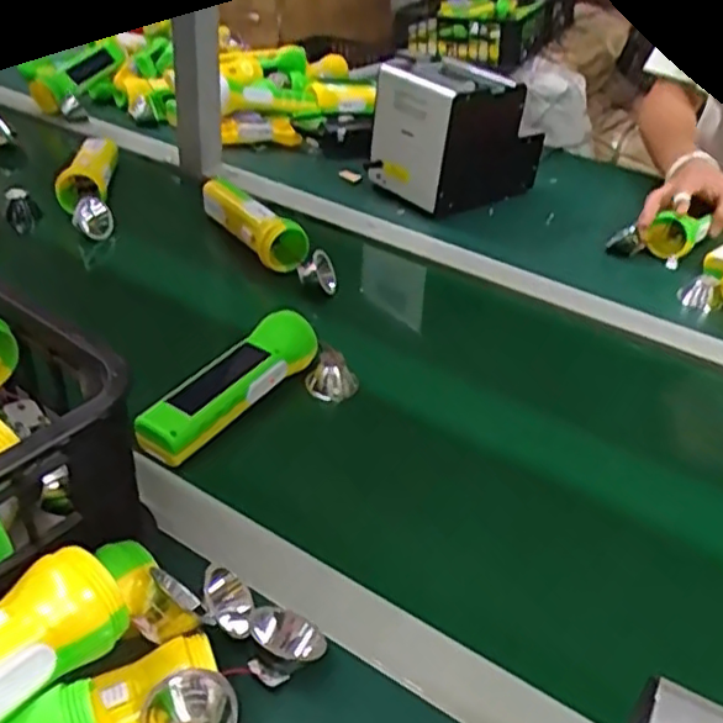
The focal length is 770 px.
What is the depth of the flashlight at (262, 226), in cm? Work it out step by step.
Endpoints: (208, 180), (302, 263)
Actual size ≈ 13.4 cm
Apparent size = √((302 − 208)² + (263 − 180)²) = 125 px
Depth = focal length × actual size / apparent size = 770 × 13.4 / 125 = 82.5 cm
